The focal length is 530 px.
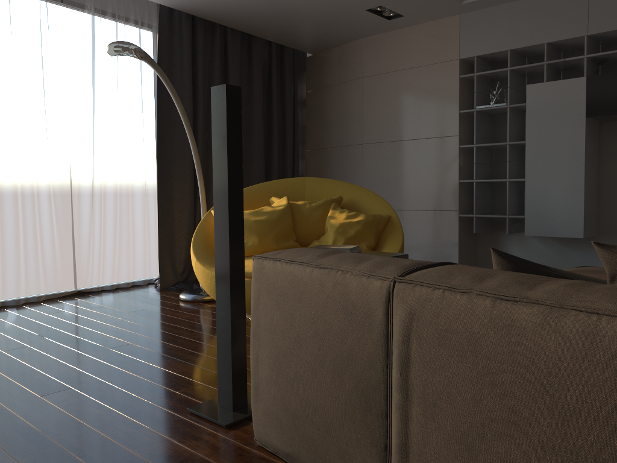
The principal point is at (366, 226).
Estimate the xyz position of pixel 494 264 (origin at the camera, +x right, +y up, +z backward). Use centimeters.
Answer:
(33, -10, -138)

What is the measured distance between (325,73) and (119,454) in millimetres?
5003

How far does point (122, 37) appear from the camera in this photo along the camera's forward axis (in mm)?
4811

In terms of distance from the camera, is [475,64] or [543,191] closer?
[543,191]

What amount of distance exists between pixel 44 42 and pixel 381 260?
417 cm

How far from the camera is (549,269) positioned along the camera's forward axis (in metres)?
1.36

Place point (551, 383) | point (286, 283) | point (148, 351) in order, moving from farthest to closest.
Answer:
point (148, 351), point (286, 283), point (551, 383)

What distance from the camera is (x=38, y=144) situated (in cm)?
425

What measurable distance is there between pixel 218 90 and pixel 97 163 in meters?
3.21

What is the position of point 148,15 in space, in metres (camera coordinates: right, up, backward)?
(-2.06, 1.99, -5.01)

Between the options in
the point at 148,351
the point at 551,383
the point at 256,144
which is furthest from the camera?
the point at 256,144

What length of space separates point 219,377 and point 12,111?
3227mm

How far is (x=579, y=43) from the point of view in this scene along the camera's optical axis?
438cm

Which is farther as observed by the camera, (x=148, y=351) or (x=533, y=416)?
(x=148, y=351)

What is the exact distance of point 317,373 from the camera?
1.43 meters

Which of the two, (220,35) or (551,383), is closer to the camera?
(551,383)

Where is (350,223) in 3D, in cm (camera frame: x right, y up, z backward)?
(-11, 2, -379)

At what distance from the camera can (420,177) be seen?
5206 mm

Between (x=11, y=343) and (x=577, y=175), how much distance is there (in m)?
4.10

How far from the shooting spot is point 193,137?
4135mm

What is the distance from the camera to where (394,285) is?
1.25 meters

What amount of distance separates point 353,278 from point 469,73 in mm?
4111

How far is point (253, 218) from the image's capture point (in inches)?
149
